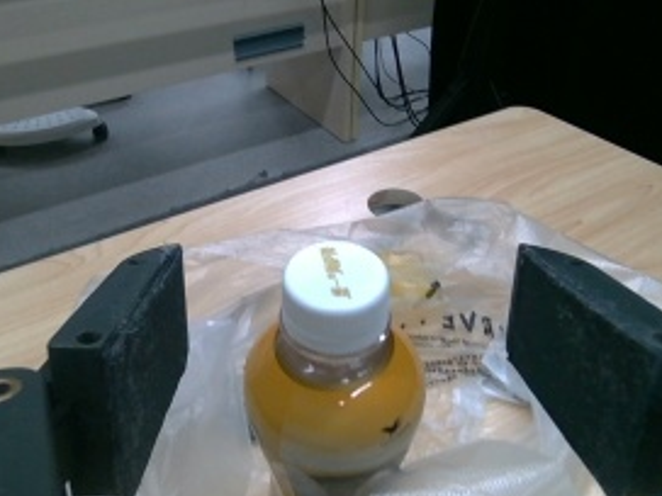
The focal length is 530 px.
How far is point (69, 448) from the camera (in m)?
0.07
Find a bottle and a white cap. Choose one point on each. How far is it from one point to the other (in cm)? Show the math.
Bottle: at (332, 365), depth ≈ 14.7 cm
White cap: at (337, 273), depth ≈ 14.4 cm
Offset in the image plane ≈ 2.6 cm
Depth offset = 14.7 − 14.4 = 0.3 cm
Straight-line distance = √(offset in the image plane² + depth offset²) = √(2.6² + 0.3²) = 2.6 cm
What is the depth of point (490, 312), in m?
0.32
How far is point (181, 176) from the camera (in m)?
1.64
